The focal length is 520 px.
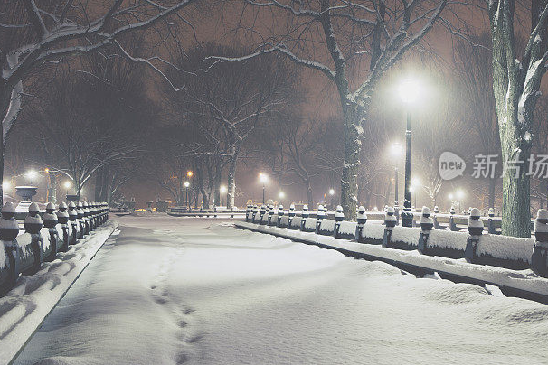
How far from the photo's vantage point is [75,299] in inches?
241

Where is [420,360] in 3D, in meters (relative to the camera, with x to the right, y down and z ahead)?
(1.04, 1.26, 3.74)

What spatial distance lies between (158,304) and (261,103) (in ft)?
127

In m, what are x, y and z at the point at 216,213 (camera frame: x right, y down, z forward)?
(-5.14, 2.78, 46.96)

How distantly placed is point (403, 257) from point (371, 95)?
11.7 meters

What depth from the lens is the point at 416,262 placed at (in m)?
8.05

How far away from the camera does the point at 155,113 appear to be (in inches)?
2039

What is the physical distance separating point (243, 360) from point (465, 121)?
1805 inches

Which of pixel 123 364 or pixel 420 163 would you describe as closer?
pixel 123 364

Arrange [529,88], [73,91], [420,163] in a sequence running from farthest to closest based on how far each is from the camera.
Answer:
[420,163] → [73,91] → [529,88]

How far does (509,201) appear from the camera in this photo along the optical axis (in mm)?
11116

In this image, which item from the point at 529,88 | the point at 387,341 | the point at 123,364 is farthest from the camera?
the point at 529,88

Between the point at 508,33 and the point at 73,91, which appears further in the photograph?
the point at 73,91

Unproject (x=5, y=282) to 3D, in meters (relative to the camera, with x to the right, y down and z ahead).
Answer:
(-2.47, 0.92, 4.86)

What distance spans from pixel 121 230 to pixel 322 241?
10189 millimetres

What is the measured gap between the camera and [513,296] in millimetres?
5826

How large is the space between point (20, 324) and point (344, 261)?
278 inches

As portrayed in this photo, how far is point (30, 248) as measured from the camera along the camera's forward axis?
6.09 metres

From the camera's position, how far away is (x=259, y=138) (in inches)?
2296

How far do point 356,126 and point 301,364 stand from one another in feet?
52.4

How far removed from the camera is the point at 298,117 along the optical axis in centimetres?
6046

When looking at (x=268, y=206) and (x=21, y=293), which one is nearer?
(x=21, y=293)

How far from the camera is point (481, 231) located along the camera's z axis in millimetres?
7252
